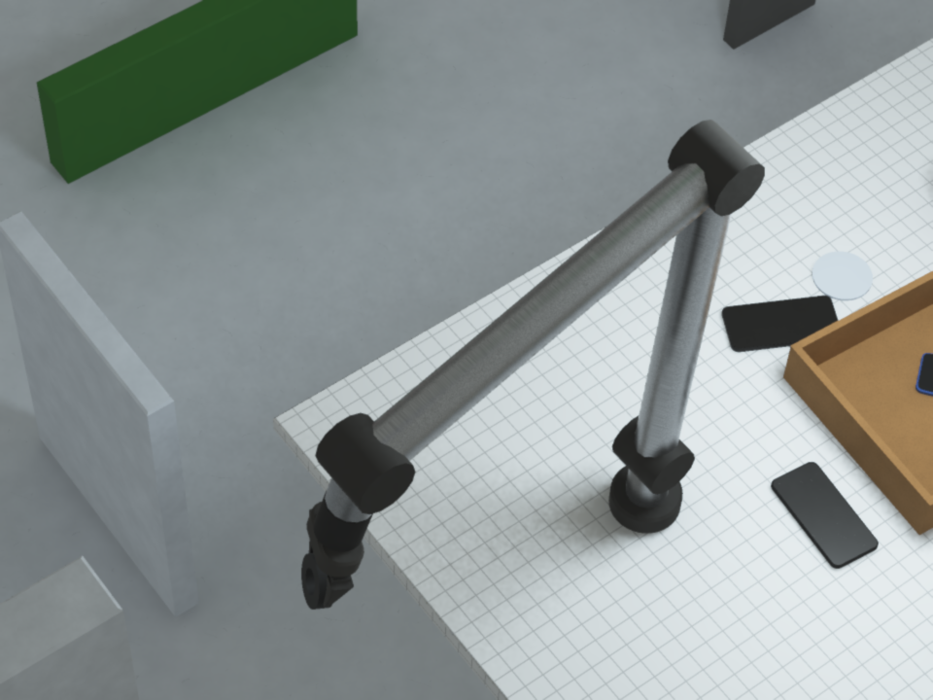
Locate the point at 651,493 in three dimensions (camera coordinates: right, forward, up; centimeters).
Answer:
(24.1, 307.0, -18.7)

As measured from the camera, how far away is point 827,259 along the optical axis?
339.2cm

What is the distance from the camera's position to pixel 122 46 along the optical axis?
177.90 inches

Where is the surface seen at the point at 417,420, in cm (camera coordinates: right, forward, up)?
(-5.2, 248.4, -7.4)

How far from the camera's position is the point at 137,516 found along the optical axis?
393.9 cm

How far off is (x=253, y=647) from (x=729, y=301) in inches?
45.97

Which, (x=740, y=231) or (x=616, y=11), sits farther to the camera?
(x=616, y=11)

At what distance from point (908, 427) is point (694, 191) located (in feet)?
2.620

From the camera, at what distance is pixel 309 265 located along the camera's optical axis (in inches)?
178.28

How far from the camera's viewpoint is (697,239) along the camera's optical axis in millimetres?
2662

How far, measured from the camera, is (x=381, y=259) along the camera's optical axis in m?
4.543

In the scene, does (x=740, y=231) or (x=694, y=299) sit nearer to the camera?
(x=694, y=299)

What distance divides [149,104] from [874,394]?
1876 millimetres

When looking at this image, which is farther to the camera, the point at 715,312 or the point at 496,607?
the point at 715,312

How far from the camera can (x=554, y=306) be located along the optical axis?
2.524m

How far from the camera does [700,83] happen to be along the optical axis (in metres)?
4.835

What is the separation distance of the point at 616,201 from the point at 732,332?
1.368m
